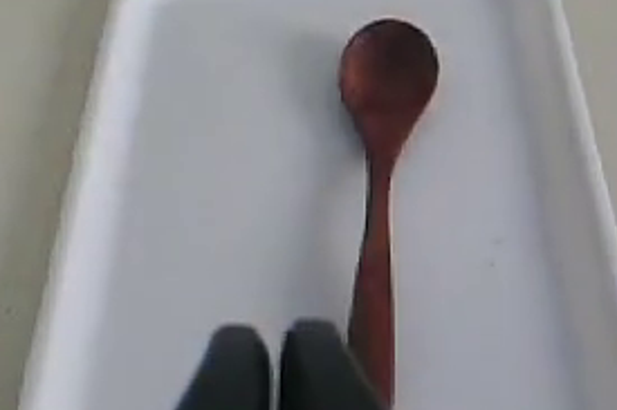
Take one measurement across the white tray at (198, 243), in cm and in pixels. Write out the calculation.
Physical size ~ 20.1 cm
Opposite edges: (59, 228), (615, 228)
Size in the image = 615 - 59 = 556 px
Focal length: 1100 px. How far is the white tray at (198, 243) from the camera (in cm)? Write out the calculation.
Distance = focal length * physical size / size in the image = 1100 * 20.1 / 556 = 39.8 cm
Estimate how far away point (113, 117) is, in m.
0.450
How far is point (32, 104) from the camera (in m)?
0.468
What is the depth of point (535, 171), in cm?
42.9
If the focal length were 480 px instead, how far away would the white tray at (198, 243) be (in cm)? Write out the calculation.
Distance = focal length * physical size / size in the image = 480 * 20.1 / 556 = 17.4 cm
